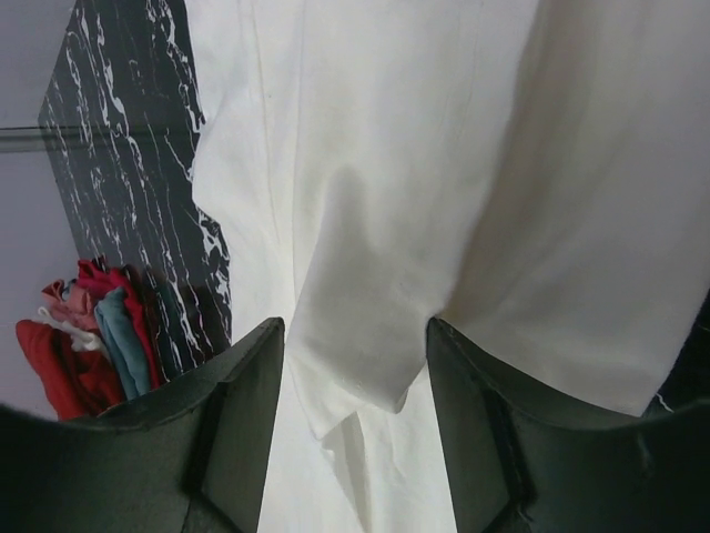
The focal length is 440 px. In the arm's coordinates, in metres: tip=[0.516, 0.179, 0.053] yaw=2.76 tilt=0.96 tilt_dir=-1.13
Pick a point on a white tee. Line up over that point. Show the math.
White tee: at (366, 222)
Where the gripper would land: (379, 318)
Error right in the image ≈ -0.010 m
Error up in the image ≈ 0.033 m
Image right, in the arm's axes = (cos(yaw), sin(yaw)) = (cos(2.76), sin(2.76)) = (-0.928, 0.372)
Image up, in the arm's axes = (-sin(yaw), cos(yaw)) = (-0.372, -0.928)
Move = error right × image right + error up × image up = -0.010 × (-0.928, 0.372) + 0.033 × (-0.372, -0.928) = (-0.003, -0.034) m
Goal = tip + move = (0.516, 0.179) + (-0.003, -0.034) = (0.513, 0.145) m
Length of the move = √((-0.003)² + (-0.034)²) = 0.034 m
Lined up before the move (within 0.02 m)? 0.034 ≥ 0.02, so no
